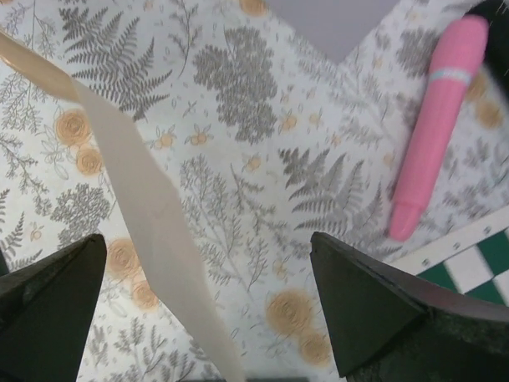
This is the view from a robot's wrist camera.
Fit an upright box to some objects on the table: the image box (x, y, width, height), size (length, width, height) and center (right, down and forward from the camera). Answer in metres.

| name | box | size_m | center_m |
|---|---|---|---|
| pink marker | [389, 15, 99, 227] | [0.233, 0.041, 0.042] | [0.177, -0.062, 0.387] |

